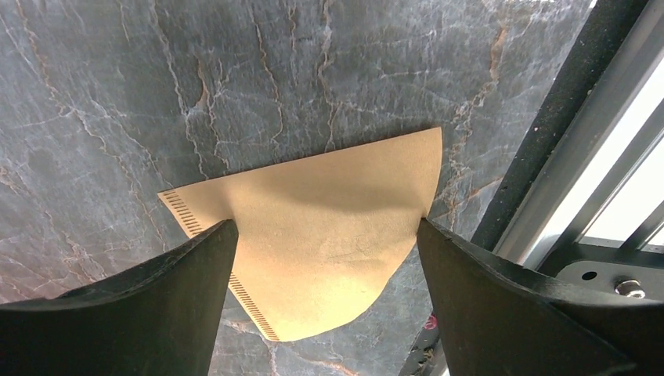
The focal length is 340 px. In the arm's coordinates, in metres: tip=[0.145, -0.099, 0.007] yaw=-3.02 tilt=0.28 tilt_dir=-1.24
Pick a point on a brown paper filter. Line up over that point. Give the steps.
Brown paper filter: at (328, 209)
Going straight down, the gripper lands at: (326, 227)
Error right in the picture ≈ 0.001 m
Error up in the picture ≈ 0.010 m
Picture right, in the arm's axes = (cos(yaw), sin(yaw)) = (cos(-3.02), sin(-3.02)) = (-0.993, -0.121)
Picture up, in the arm's axes = (-sin(yaw), cos(yaw)) = (0.121, -0.993)
Move = error right * picture right + error up * picture up = 0.001 * (-0.993, -0.121) + 0.010 * (0.121, -0.993) = (0.000, -0.010) m
Goal = tip + move = (0.145, -0.099) + (0.000, -0.010) = (0.145, -0.109) m
Length of the move = sqrt(0.000^2 + (-0.010)^2) = 0.010 m
Lined up already (within 0.02 m)? 0.010 < 0.02, so yes
